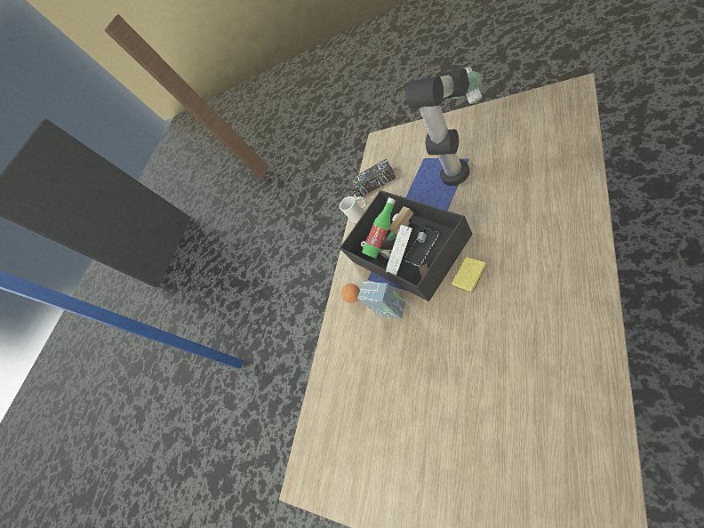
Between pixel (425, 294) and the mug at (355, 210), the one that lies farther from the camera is the mug at (355, 210).
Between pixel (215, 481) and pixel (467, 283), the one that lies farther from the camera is pixel (215, 481).
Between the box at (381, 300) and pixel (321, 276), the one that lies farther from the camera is pixel (321, 276).
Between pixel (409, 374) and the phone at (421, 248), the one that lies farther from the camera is the phone at (421, 248).
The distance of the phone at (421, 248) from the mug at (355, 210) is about 0.36 m.
